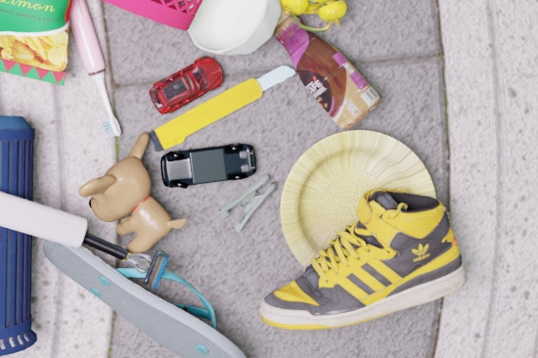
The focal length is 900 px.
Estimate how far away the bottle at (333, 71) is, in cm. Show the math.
Edges: (280, 16), (365, 116)
Real size parallel to the image plane ≈ 15.3 cm
Size in the image = √((365 − 280)² + (116 − 16)²) = 131 px
Distance = focal length × real size ÷ size in the image = 900 × 15.3 ÷ 131 = 105.1 cm
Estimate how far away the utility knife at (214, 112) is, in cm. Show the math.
Edges: (154, 144), (289, 66)
Real size parallel to the image plane ≈ 18.5 cm
Size in the image = √((289 − 154)² + (144 − 66)²) = 156 px
Distance = focal length × real size ÷ size in the image = 900 × 18.5 ÷ 156 = 106.7 cm
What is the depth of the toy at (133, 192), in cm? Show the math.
Edges: (113, 164), (166, 235)
Real size parallel to the image plane ≈ 10.1 cm
Size in the image = √((166 − 113)² + (235 − 164)²) = 89 px
Distance = focal length × real size ÷ size in the image = 900 × 10.1 ÷ 89 = 102.1 cm
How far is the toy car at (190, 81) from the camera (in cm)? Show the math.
Edges: (152, 103), (221, 66)
Real size parallel to the image plane ≈ 9.2 cm
Size in the image = √((221 − 152)² + (103 − 66)²) = 78 px
Distance = focal length × real size ÷ size in the image = 900 × 9.2 ÷ 78 = 106.2 cm
